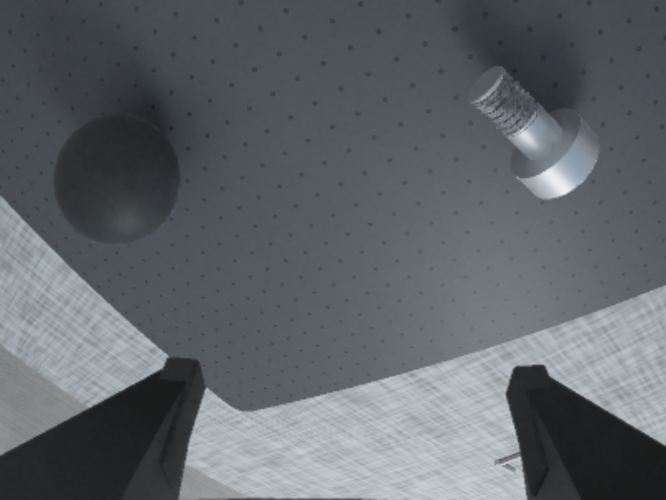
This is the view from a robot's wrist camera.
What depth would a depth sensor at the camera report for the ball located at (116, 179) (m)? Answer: roughly 0.157 m
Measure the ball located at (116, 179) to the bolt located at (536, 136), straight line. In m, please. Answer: roughly 0.136 m
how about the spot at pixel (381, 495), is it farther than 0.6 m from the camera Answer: no
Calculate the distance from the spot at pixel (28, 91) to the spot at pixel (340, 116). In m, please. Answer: roughly 0.138 m
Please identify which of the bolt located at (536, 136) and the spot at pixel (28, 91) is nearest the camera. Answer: the bolt located at (536, 136)
